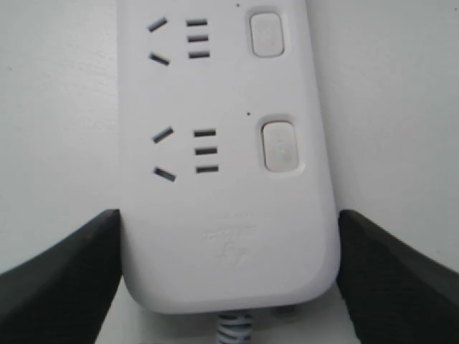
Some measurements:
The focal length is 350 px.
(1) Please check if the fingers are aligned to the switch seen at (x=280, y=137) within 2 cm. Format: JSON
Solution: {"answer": false}
